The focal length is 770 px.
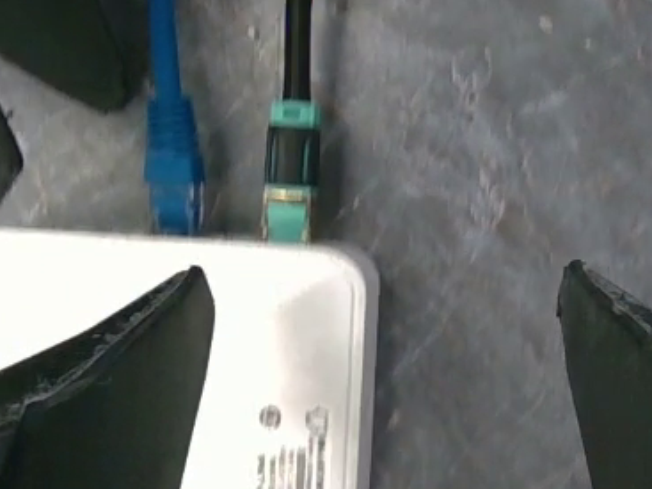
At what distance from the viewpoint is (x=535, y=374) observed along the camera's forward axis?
195 mm

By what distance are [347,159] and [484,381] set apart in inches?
2.67

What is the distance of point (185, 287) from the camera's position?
134mm

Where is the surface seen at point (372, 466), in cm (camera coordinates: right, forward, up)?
(1.3, 20.5, -5.8)

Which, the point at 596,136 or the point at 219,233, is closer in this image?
the point at 596,136

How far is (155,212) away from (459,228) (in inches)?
3.07

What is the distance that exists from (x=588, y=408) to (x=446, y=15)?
11.1cm

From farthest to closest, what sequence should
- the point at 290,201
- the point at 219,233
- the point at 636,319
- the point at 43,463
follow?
the point at 219,233 > the point at 290,201 > the point at 636,319 > the point at 43,463

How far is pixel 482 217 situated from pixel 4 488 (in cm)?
14.3

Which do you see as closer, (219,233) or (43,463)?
(43,463)

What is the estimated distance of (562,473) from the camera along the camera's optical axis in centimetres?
19.5

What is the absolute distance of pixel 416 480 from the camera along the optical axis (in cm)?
20.3

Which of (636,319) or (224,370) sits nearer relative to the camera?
(636,319)

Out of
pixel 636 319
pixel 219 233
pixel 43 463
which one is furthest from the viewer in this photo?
pixel 219 233

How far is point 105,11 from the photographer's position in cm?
21.4

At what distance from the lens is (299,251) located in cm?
18.2

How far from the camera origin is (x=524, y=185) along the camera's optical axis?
19.3 centimetres

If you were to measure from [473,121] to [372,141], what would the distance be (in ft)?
0.088

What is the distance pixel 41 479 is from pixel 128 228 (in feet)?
0.454

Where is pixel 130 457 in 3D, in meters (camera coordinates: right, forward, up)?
(-0.026, 0.108, -0.029)

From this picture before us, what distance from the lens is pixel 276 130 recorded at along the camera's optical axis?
7.31 inches

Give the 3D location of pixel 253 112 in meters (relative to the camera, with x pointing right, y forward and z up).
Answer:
(-0.019, 0.207, 0.035)

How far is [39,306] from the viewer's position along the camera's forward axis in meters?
0.195
